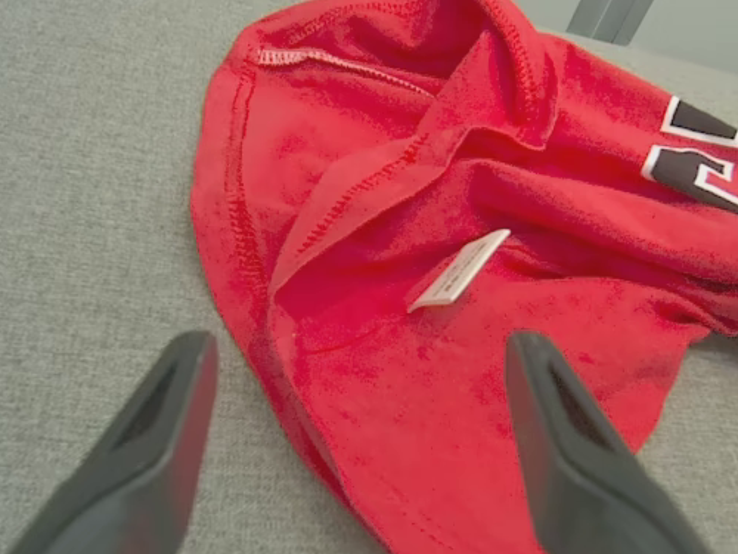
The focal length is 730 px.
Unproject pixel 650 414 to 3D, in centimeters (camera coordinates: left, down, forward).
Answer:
(-8.4, 4.1, 21.8)

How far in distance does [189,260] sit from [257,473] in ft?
0.24

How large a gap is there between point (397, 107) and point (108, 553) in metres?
0.24

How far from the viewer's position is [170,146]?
252 mm

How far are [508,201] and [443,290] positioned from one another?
41 millimetres

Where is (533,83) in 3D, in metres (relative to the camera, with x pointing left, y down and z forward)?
(-0.060, -0.071, 0.271)

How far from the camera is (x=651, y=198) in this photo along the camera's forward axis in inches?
10.09

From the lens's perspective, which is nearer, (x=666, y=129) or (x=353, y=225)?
(x=353, y=225)

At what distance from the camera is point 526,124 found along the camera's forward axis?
26.9 centimetres

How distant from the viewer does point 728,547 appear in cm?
19.7

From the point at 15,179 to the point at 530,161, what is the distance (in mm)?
167

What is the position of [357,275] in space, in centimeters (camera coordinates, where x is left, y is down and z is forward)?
(0.3, 0.0, 21.1)

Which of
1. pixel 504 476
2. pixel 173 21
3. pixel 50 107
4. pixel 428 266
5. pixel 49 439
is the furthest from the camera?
pixel 173 21

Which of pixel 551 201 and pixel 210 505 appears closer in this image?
pixel 210 505

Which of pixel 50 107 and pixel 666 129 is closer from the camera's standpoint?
pixel 50 107

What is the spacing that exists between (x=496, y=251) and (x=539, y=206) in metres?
0.02

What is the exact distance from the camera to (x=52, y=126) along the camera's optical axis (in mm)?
246

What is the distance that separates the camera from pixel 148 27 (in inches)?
12.17

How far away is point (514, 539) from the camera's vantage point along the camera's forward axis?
175 millimetres

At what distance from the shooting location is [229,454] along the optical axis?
6.97 inches

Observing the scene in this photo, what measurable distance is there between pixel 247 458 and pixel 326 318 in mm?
46

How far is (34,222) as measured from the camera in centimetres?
21.2

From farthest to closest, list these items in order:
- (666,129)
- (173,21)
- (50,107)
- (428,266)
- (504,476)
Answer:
(173,21) > (666,129) > (50,107) > (428,266) > (504,476)
